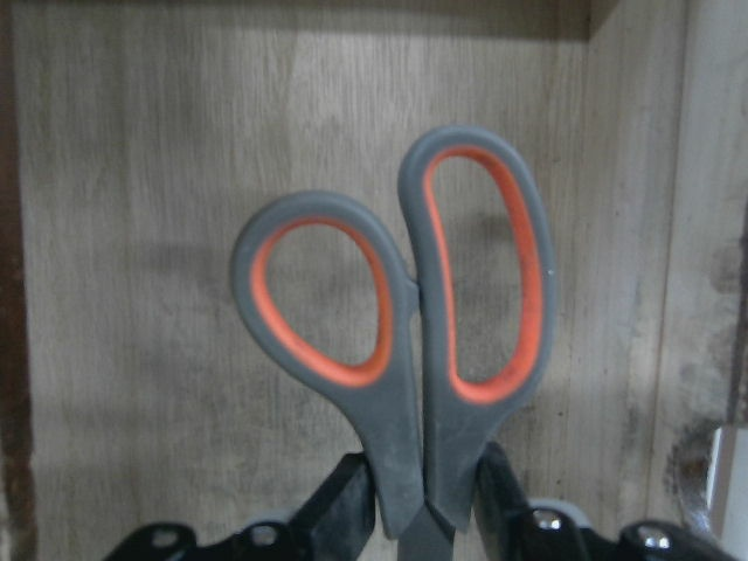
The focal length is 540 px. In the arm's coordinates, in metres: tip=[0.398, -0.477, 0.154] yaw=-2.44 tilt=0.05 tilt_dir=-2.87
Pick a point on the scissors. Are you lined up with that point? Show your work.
Scissors: at (424, 501)
Going straight down, the gripper lands at: (416, 477)
Offset right in the image ≈ 0.000 m
Offset up in the image ≈ 0.006 m (as if seen from straight overhead; perspective puts the point's pixel below the landing spot)
Image right, in the arm's axes = (cos(yaw), sin(yaw)) = (cos(-2.44), sin(-2.44)) = (-0.764, -0.645)
Image up, in the arm's axes = (-sin(yaw), cos(yaw)) = (0.645, -0.764)
Move = offset right × image right + offset up × image up = 0.000 × (-0.764, -0.645) + 0.006 × (0.645, -0.764) = (0.004, -0.005) m
Goal = tip + move = (0.398, -0.477) + (0.004, -0.005) = (0.402, -0.482) m
Length of the move = √(0.004² + (-0.005)²) = 0.006 m
Lined up (within 0.02 m)? 0.006 < 0.02, so yes
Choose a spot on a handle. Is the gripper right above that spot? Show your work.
Handle: at (463, 411)
Going straight down, the gripper lands at: (416, 477)
Offset right in the image ≈ 0.010 m
Offset up in the image ≈ 0.028 m
Image right, in the arm's axes = (cos(yaw), sin(yaw)) = (cos(-2.44), sin(-2.44)) = (-0.764, -0.645)
Image up, in the arm's axes = (-sin(yaw), cos(yaw)) = (0.645, -0.764)
Move = offset right × image right + offset up × image up = 0.010 × (-0.764, -0.645) + 0.028 × (0.645, -0.764) = (0.010, -0.028) m
Goal = tip + move = (0.398, -0.477) + (0.010, -0.028) = (0.408, -0.505) m
Length of the move = √(0.010² + (-0.028)²) = 0.030 m
Lined up (within 0.02 m)? 0.030 ≥ 0.02, so no
